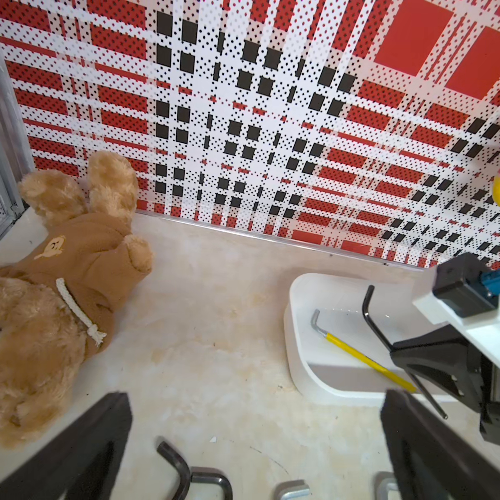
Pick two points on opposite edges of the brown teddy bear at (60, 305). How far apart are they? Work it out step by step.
True size: about 14.3 cm
Edge pixels: (1, 267), (111, 337)
Apparent size = sqrt((111 - 1)^2 + (337 - 267)^2) = 130 px
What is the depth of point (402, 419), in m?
0.08
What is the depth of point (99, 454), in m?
0.08
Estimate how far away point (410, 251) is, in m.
0.65
